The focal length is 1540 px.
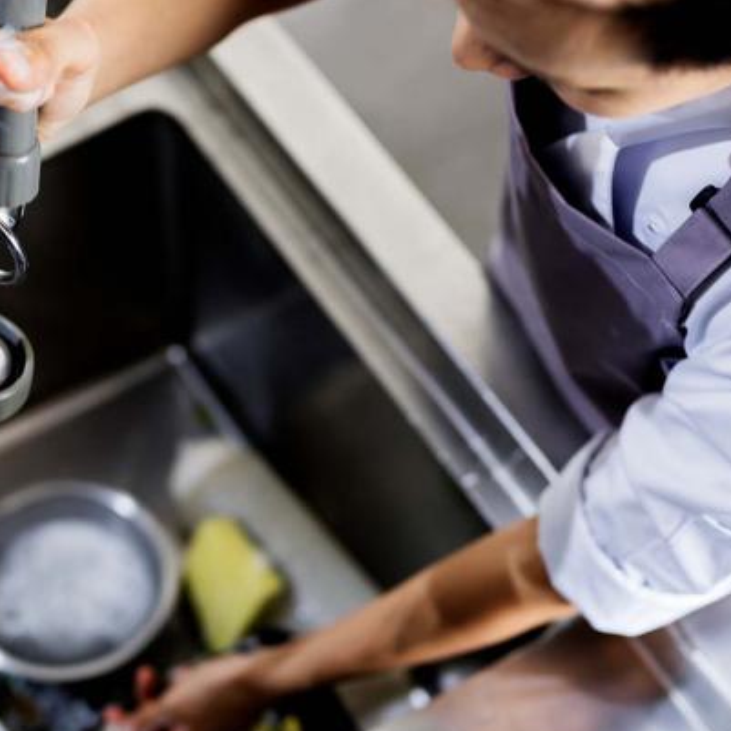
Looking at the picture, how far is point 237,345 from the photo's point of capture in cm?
142

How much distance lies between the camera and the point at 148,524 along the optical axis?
136cm

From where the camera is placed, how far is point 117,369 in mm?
1511

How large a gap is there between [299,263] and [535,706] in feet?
1.33

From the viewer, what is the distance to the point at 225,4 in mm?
1060

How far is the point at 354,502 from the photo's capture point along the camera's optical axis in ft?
4.47

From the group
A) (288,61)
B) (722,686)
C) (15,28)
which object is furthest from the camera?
(288,61)

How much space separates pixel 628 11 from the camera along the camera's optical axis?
622mm

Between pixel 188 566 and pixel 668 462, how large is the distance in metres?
0.63

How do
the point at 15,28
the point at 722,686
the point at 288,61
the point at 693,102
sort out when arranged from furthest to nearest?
the point at 288,61 > the point at 722,686 > the point at 693,102 > the point at 15,28

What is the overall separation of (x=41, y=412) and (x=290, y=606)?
31 cm

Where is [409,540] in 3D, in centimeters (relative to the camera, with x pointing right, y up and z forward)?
(4, -15, 131)

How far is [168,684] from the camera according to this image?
1304 millimetres

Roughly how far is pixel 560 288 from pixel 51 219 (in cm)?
50

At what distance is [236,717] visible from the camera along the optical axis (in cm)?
121

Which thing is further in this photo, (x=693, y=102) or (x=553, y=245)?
(x=553, y=245)

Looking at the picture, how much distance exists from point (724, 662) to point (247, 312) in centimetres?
55

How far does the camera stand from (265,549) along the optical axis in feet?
4.69

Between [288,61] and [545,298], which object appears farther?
[288,61]

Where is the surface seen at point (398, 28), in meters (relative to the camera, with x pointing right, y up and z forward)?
(0.03, 0.30, 1.40)

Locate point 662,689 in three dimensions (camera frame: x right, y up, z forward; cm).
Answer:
(20, -22, 105)

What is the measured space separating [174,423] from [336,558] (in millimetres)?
219

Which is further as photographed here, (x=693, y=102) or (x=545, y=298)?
(x=545, y=298)
